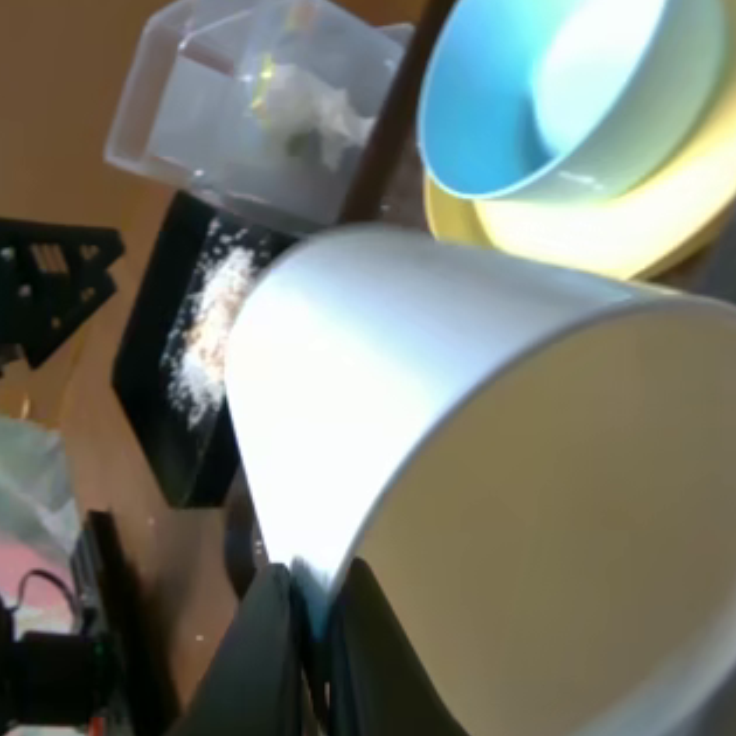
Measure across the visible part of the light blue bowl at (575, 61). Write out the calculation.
Physical size ≈ 11.2 cm
Edges: (428, 67), (718, 67)
Size in the image = 718 − 428 = 290 px
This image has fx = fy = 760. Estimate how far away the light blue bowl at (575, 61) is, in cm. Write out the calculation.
Distance = focal length × physical size / size in the image = 760 × 11.2 / 290 = 29.4 cm
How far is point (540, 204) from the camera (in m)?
0.286
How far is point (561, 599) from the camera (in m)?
0.142
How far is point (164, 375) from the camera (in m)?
0.686
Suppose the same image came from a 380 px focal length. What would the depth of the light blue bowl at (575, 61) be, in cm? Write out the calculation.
Distance = focal length × physical size / size in the image = 380 × 11.2 / 290 = 14.7 cm
